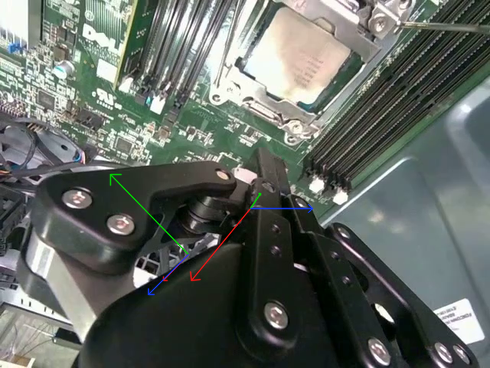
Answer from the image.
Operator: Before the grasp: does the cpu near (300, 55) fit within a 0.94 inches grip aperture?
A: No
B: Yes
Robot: A
